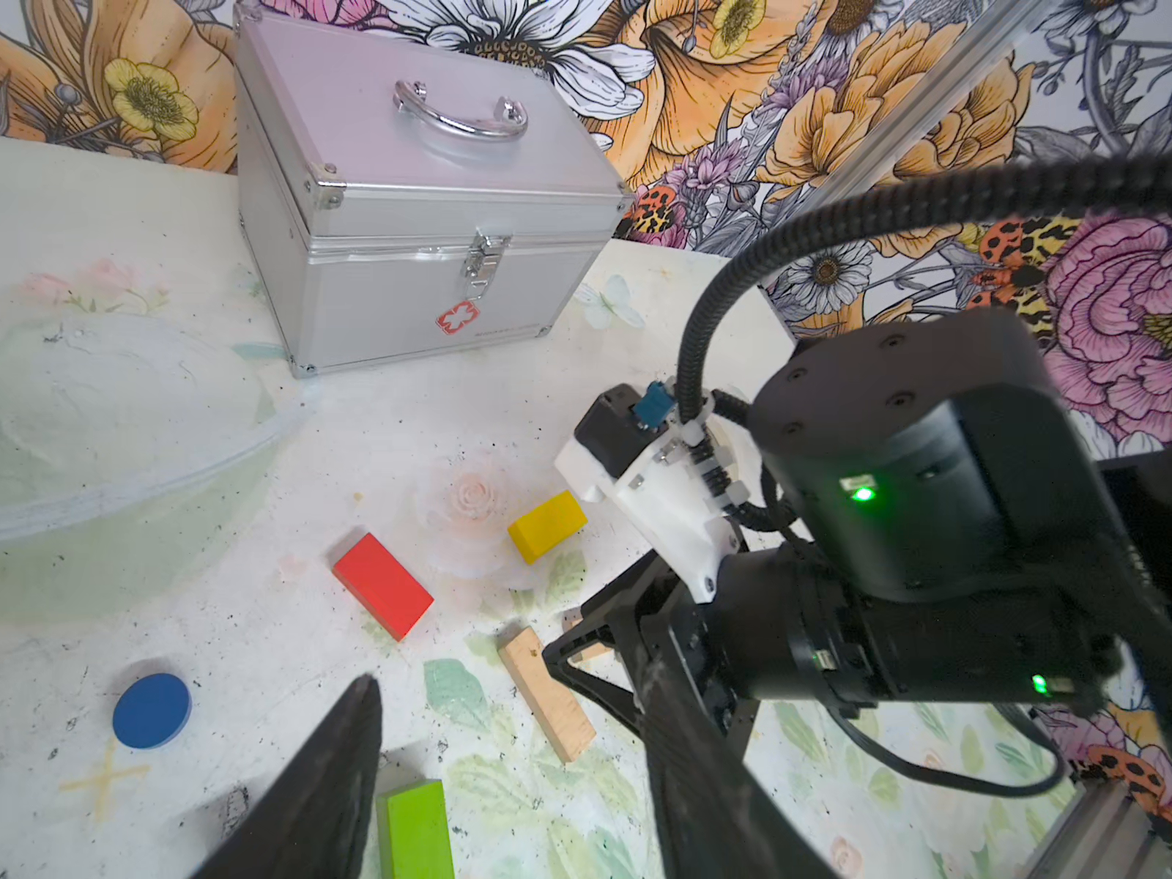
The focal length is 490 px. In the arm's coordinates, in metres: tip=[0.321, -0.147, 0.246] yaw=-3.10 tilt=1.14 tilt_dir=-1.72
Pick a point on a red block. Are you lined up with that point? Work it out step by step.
Red block: at (370, 572)
Spot straight below the gripper: (344, 777)
Gap right in the image ≈ -0.006 m (as if seen from straight overhead; perspective puts the point's pixel right of the landing spot)
Gap up in the image ≈ 0.100 m
Image right, in the arm's axes = (cos(yaw), sin(yaw)) = (cos(-3.10), sin(-3.10)) = (-0.999, -0.042)
Image up, in the arm's axes = (-sin(yaw), cos(yaw)) = (0.042, -0.999)
Move = gap right × image right + gap up × image up = -0.006 × (-0.999, -0.042) + 0.100 × (0.042, -0.999) = (0.010, -0.100) m
New position = tip + move = (0.321, -0.147) + (0.010, -0.100) = (0.331, -0.247) m
Distance to move = √(0.010² + (-0.100)²) = 0.100 m
Lined up (within 0.02 m)? 0.100 ≥ 0.02, so no
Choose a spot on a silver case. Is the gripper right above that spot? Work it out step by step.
Silver case: at (365, 245)
Spot straight below the gripper: (344, 777)
Gap right in the image ≈ -0.051 m (as if seen from straight overhead; perspective puts the point's pixel right of the landing spot)
Gap up in the image ≈ 0.244 m
Image right, in the arm's axes = (cos(yaw), sin(yaw)) = (cos(-3.10), sin(-3.10)) = (-0.999, -0.042)
Image up, in the arm's axes = (-sin(yaw), cos(yaw)) = (0.042, -0.999)
Move = gap right × image right + gap up × image up = -0.051 × (-0.999, -0.042) + 0.244 × (0.042, -0.999) = (0.061, -0.242) m
New position = tip + move = (0.321, -0.147) + (0.061, -0.242) = (0.382, -0.389) m
Distance to move = √(0.061² + (-0.242)²) = 0.250 m
Lined up (within 0.02 m)? 0.250 ≥ 0.02, so no
